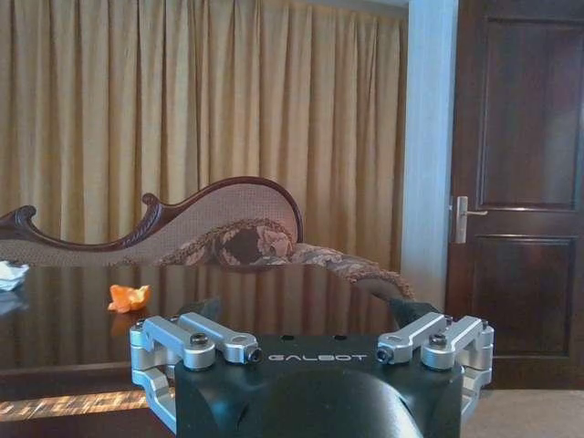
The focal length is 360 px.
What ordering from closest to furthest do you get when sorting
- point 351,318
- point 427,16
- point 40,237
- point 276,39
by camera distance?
point 351,318 < point 40,237 < point 427,16 < point 276,39

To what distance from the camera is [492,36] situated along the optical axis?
176.1 centimetres

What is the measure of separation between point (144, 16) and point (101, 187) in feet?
3.646

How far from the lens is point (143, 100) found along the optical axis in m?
2.243

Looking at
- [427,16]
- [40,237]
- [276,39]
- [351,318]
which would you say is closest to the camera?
[351,318]

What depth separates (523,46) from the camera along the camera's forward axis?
69.46 inches

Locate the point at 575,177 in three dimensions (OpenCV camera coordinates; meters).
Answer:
(1.471, -0.224, 1.805)

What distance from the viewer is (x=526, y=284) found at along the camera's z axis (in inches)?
71.46

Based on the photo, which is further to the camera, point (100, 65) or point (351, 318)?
point (100, 65)

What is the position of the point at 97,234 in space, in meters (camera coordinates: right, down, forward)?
(-1.198, 0.086, 2.226)

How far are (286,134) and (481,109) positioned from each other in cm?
123.5

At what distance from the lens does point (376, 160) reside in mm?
2703

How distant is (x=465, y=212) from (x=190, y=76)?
6.032ft

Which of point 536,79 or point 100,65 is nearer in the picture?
point 536,79

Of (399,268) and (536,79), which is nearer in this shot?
(536,79)

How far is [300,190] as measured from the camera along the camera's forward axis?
8.308 ft

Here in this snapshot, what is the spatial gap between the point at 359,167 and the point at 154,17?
1.682m

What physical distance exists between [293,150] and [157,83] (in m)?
0.982

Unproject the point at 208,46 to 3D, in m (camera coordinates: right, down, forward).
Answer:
(-0.526, -1.158, 2.350)

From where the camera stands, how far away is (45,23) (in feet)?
6.909

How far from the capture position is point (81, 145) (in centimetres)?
218.9

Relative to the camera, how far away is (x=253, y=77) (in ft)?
7.990

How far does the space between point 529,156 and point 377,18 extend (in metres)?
1.565
